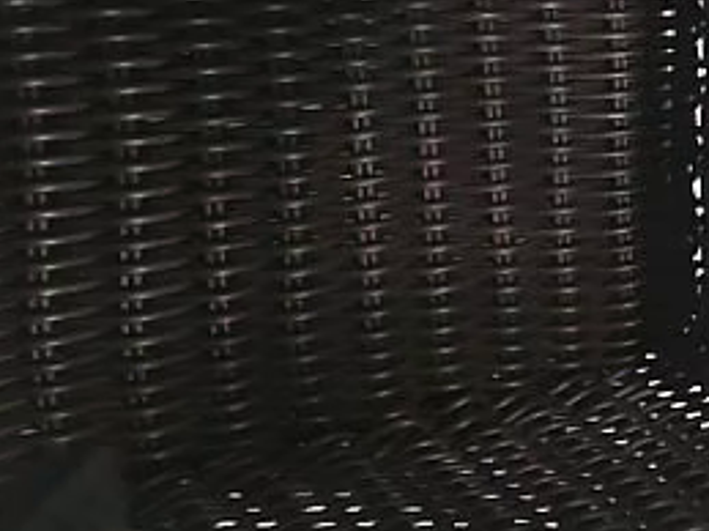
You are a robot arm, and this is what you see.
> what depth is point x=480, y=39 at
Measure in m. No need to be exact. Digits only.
0.35
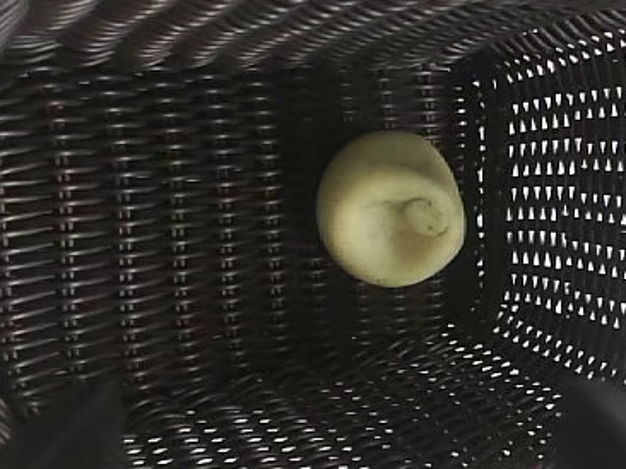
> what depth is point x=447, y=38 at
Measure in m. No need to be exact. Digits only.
0.32
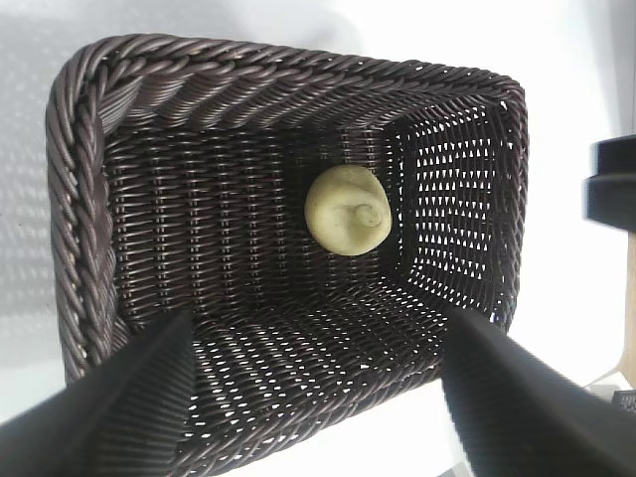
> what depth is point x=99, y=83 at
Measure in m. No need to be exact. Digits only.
0.18
